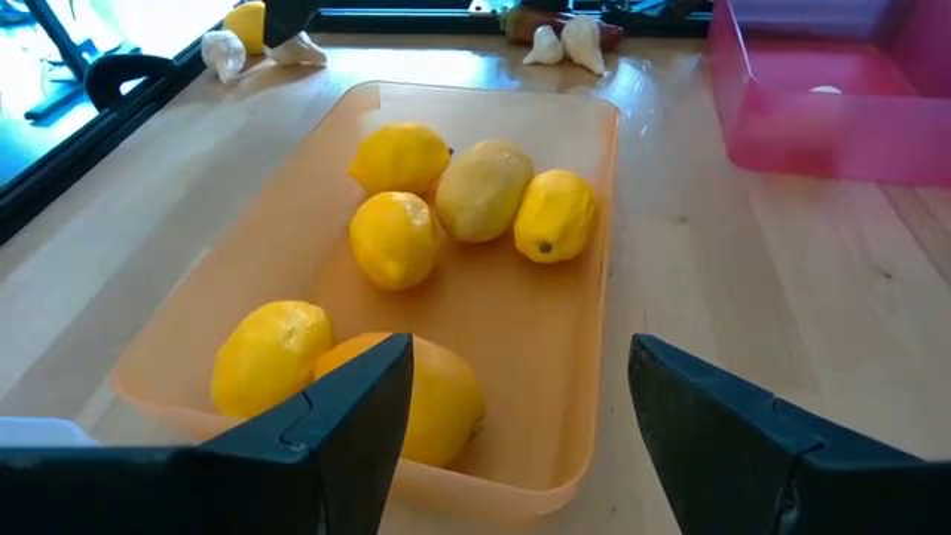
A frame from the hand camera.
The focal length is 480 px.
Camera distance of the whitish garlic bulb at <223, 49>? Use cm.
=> about 49.8 cm
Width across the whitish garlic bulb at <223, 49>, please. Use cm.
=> about 5.5 cm
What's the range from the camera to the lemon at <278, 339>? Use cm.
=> about 20.8 cm
